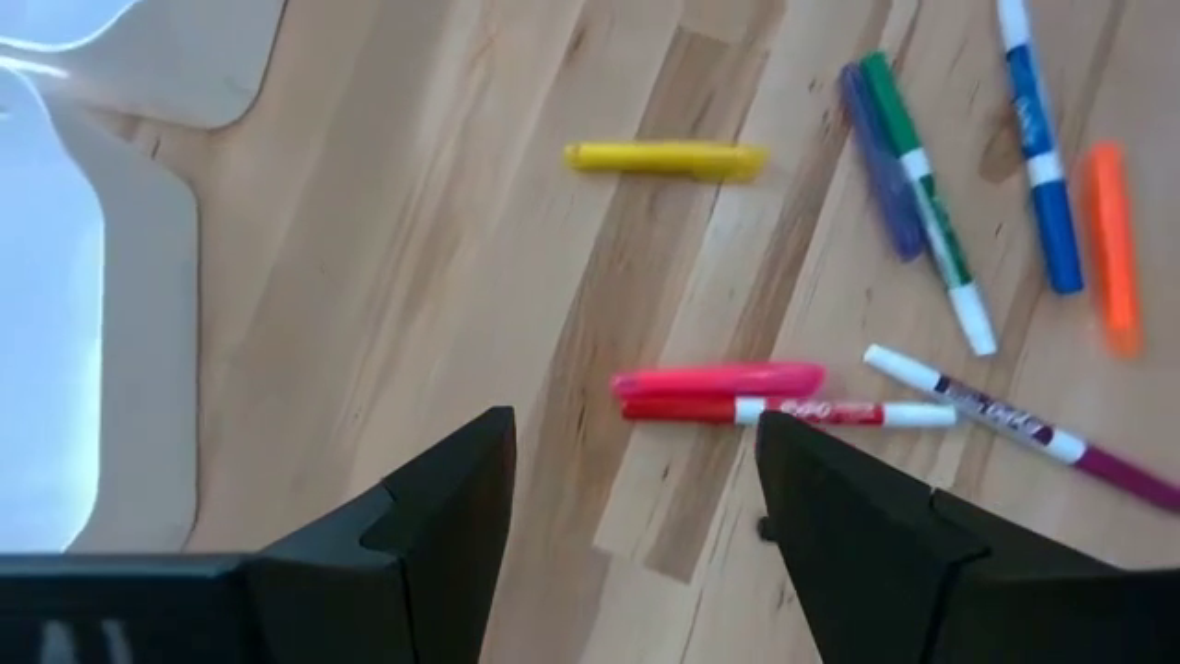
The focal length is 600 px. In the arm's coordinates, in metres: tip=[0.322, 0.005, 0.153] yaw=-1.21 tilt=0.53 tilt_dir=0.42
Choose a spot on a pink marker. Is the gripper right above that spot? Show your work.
Pink marker: at (767, 379)
Where the gripper would land: (631, 444)
Gap right in the picture ~ 0.056 m
Gap up in the picture ~ 0.026 m
Picture right, in the arm's axes = (cos(yaw), sin(yaw)) = (cos(-1.21), sin(-1.21)) = (0.353, -0.936)
Picture up, in the arm's axes = (-sin(yaw), cos(yaw)) = (0.936, 0.353)
Move = gap right * picture right + gap up * picture up = 0.056 * (0.353, -0.936) + 0.026 * (0.936, 0.353) = (0.044, -0.043) m
Goal = tip + move = (0.322, 0.005) + (0.044, -0.043) = (0.366, -0.038) m
Distance to move = sqrt(0.044**2 + (-0.043)**2) = 0.062 m
Lined up (within 0.02 m)? 0.062 >= 0.02, so no
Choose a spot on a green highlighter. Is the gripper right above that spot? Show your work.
Green highlighter: at (874, 65)
Where the gripper would land: (631, 444)
Gap right in the picture ~ 0.106 m
Gap up in the picture ~ 0.159 m
Picture right, in the arm's axes = (cos(yaw), sin(yaw)) = (cos(-1.21), sin(-1.21)) = (0.353, -0.936)
Picture up, in the arm's axes = (-sin(yaw), cos(yaw)) = (0.936, 0.353)
Move = gap right * picture right + gap up * picture up = 0.106 * (0.353, -0.936) + 0.159 * (0.936, 0.353) = (0.186, -0.043) m
Goal = tip + move = (0.322, 0.005) + (0.186, -0.043) = (0.508, -0.038) m
Distance to move = sqrt(0.186**2 + (-0.043)**2) = 0.191 m
Lined up (within 0.02 m)? 0.191 >= 0.02, so no
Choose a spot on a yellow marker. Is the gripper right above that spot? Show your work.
Yellow marker: at (710, 159)
Where the gripper would land: (631, 444)
Gap right in the picture ~ 0.035 m
Gap up in the picture ~ 0.119 m
Picture right, in the arm's axes = (cos(yaw), sin(yaw)) = (cos(-1.21), sin(-1.21)) = (0.353, -0.936)
Picture up, in the arm's axes = (-sin(yaw), cos(yaw)) = (0.936, 0.353)
Move = gap right * picture right + gap up * picture up = 0.035 * (0.353, -0.936) + 0.119 * (0.936, 0.353) = (0.124, 0.009) m
Goal = tip + move = (0.322, 0.005) + (0.124, 0.009) = (0.446, 0.014) m
Distance to move = sqrt(0.124**2 + 0.009**2) = 0.124 m
Lined up (within 0.02 m)? 0.124 >= 0.02, so no
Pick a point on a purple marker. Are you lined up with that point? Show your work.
Purple marker: at (989, 412)
Where the gripper would land: (631, 444)
Gap right in the picture ~ 0.145 m
Gap up in the picture ~ 0.011 m
Picture right, in the arm's axes = (cos(yaw), sin(yaw)) = (cos(-1.21), sin(-1.21)) = (0.353, -0.936)
Picture up, in the arm's axes = (-sin(yaw), cos(yaw)) = (0.936, 0.353)
Move = gap right * picture right + gap up * picture up = 0.145 * (0.353, -0.936) + 0.011 * (0.936, 0.353) = (0.061, -0.132) m
Goal = tip + move = (0.322, 0.005) + (0.061, -0.132) = (0.383, -0.127) m
Distance to move = sqrt(0.061**2 + (-0.132)**2) = 0.145 m
Lined up (within 0.02 m)? 0.145 >= 0.02, so no
